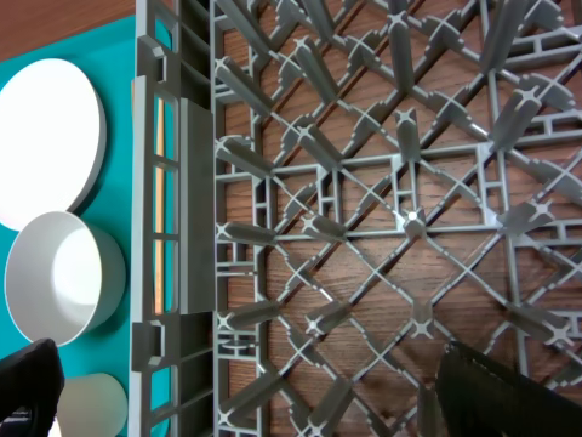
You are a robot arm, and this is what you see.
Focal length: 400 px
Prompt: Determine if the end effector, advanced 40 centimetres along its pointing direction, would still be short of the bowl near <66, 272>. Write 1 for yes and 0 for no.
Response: 0

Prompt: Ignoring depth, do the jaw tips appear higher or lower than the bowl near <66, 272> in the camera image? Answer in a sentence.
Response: In the camera image, the jaw tips appear lower than the bowl near <66, 272>.

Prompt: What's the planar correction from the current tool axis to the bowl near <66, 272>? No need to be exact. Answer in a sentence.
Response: It's 19 centimetres to the left and 14 centimetres down in the gripper's frame.

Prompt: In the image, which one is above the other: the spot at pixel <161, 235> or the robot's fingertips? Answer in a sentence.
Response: In the image, the spot at pixel <161, 235> is above the robot's fingertips.

